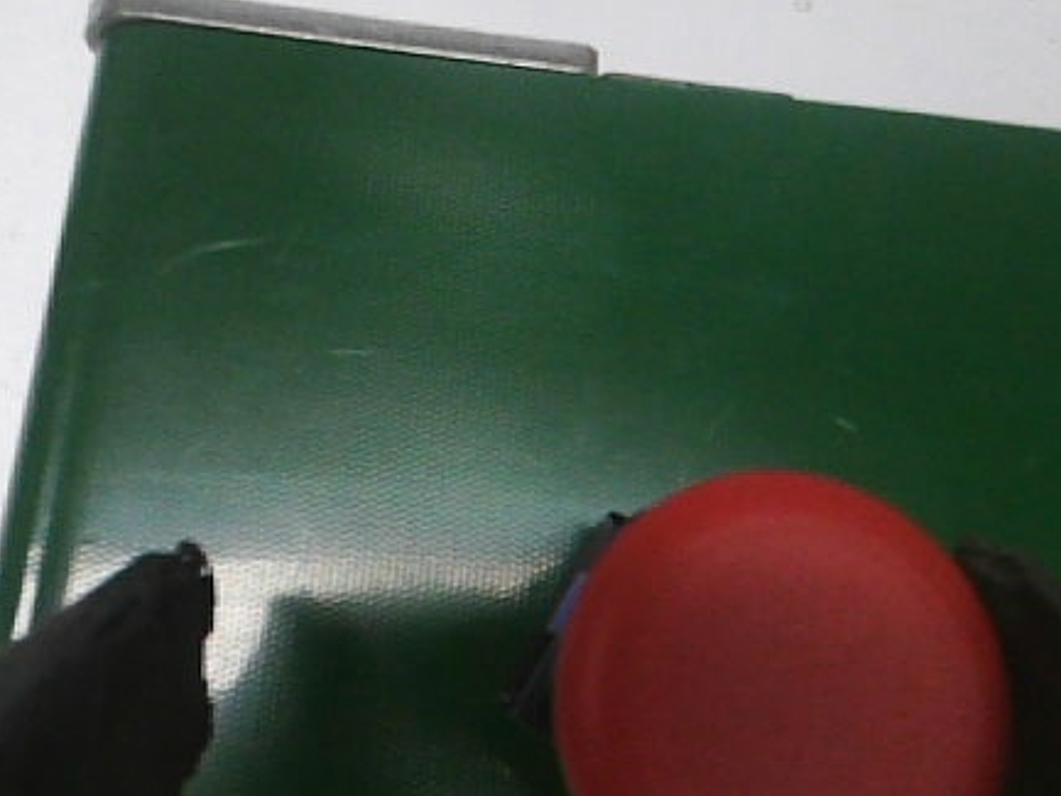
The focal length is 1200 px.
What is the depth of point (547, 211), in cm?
18.6
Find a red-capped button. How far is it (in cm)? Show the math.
Pixel: (782, 696)
Endpoints: (555, 715), (1008, 715)
Apparent span = 1008 − 555 = 453 px
Real span ≈ 3.7 cm
Depth = focal length × real span / apparent span = 1200 × 3.7 / 453 = 9.8 cm
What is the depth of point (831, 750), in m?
0.10
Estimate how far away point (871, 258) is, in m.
0.19
